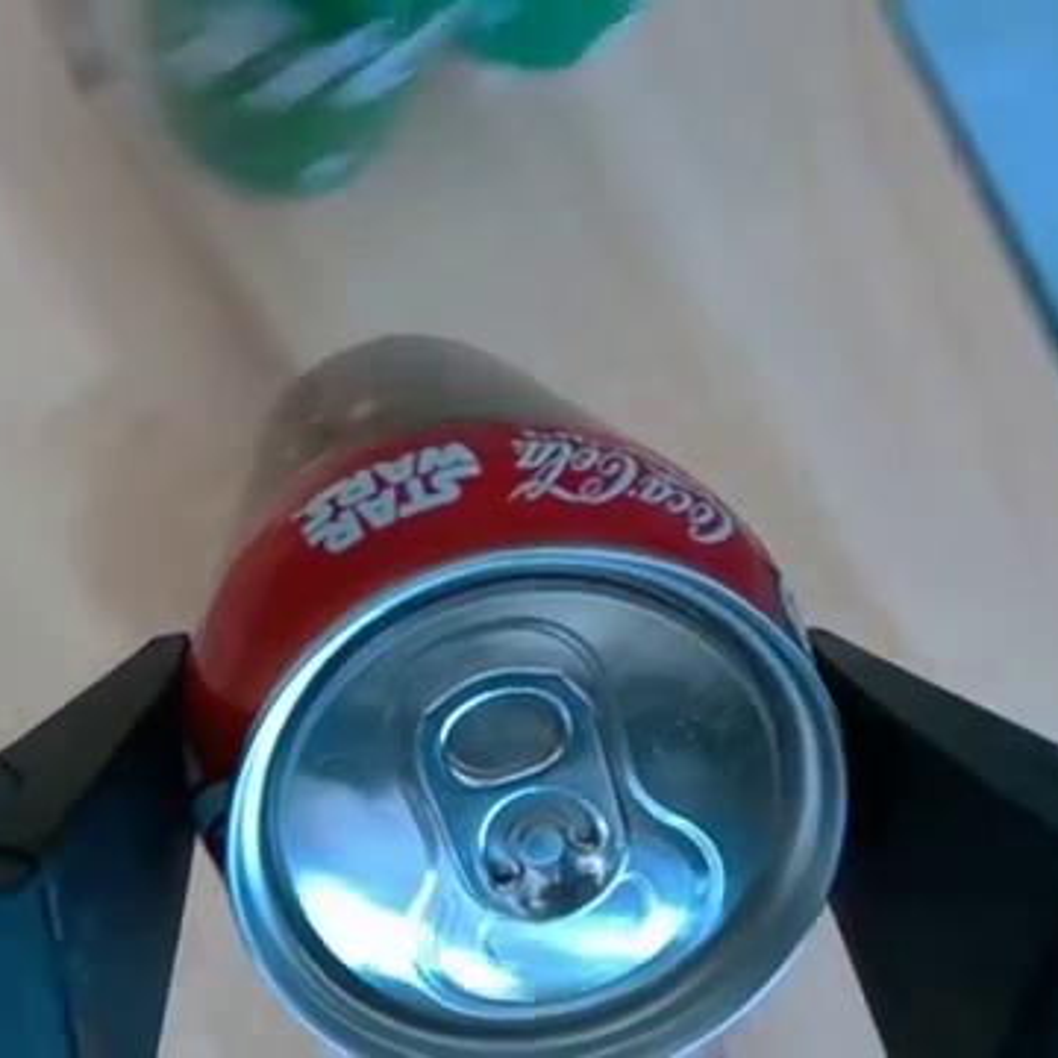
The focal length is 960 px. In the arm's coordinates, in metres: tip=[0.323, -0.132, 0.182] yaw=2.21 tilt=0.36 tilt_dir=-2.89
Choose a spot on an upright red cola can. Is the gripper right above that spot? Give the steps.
Upright red cola can: at (501, 733)
Going straight down, the gripper lands at: (486, 688)
Gap right in the image ≈ -0.004 m
Gap up in the image ≈ 0.001 m
Image right, in the arm's axes = (cos(yaw), sin(yaw)) = (cos(2.21), sin(2.21)) = (-0.597, 0.803)
Image up, in the arm's axes = (-sin(yaw), cos(yaw)) = (-0.803, -0.597)
Move = gap right × image right + gap up × image up = -0.004 × (-0.597, 0.803) + 0.001 × (-0.803, -0.597) = (0.002, -0.004) m
Goal = tip + move = (0.323, -0.132) + (0.002, -0.004) = (0.325, -0.136) m
Distance to move = √(0.002² + (-0.004)²) = 0.004 m
Lined up (within 0.02 m)? 0.004 < 0.02, so yes
